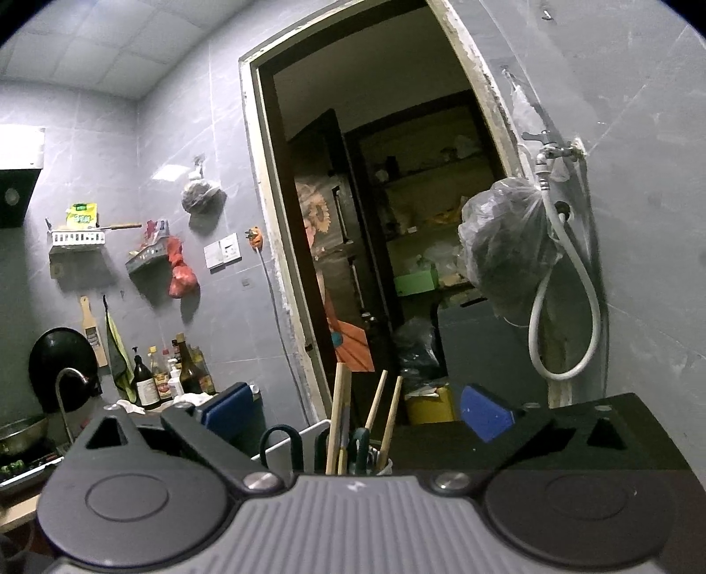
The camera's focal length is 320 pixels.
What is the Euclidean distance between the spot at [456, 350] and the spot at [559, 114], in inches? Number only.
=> 35.6
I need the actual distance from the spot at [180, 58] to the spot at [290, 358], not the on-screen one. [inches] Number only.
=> 62.5
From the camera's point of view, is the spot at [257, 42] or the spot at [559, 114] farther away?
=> spot at [257, 42]
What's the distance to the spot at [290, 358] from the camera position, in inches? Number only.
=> 41.3
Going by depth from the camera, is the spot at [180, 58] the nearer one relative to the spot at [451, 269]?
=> yes
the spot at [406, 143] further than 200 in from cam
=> no
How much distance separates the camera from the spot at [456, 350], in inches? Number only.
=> 47.5
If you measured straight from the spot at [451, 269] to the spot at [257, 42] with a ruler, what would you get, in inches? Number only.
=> 68.3
